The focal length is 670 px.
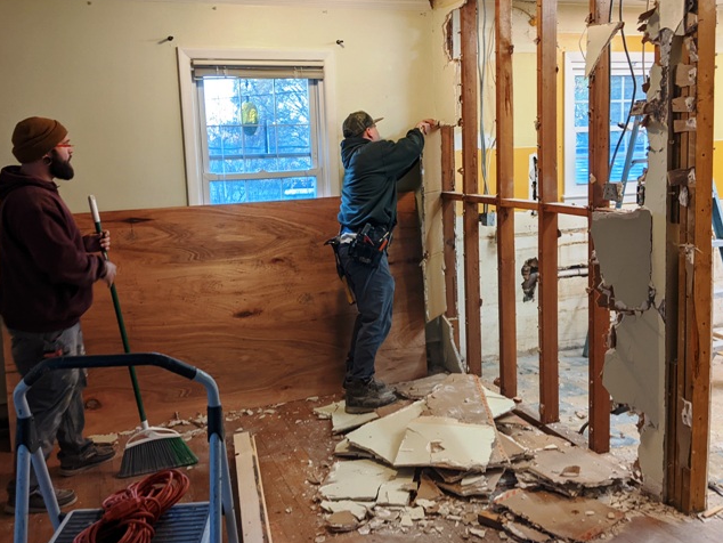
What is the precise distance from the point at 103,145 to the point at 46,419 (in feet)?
5.11

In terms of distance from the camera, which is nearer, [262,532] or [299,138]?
[262,532]

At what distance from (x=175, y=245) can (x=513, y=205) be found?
184 cm

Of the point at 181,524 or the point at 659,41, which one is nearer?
the point at 181,524

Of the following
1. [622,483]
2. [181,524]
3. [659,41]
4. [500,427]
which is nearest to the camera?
[181,524]

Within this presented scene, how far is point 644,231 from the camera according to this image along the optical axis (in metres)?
2.54

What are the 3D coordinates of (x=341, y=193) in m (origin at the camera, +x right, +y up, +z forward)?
(-0.12, 0.47, 3.99)

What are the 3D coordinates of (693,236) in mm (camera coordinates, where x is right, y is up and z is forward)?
(1182, 125, 2394)

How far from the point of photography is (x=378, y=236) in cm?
361

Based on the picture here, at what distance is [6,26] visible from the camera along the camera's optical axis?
3369mm

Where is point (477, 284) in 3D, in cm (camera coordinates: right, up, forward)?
(69, -8, 402)

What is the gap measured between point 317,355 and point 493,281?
1.51 metres

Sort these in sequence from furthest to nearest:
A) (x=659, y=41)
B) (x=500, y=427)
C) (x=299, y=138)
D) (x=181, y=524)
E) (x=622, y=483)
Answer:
(x=299, y=138) > (x=500, y=427) > (x=622, y=483) > (x=659, y=41) > (x=181, y=524)

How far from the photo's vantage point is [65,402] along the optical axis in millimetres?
2796

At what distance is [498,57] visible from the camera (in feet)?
10.9

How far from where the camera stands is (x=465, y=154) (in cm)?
388

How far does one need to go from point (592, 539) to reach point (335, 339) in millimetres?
1899

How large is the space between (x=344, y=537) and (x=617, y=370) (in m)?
1.28

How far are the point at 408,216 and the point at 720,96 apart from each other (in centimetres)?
304

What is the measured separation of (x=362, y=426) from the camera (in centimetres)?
338

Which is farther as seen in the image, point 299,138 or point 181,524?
point 299,138

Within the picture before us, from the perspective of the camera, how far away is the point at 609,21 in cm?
266

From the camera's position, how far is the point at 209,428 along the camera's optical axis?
1784mm
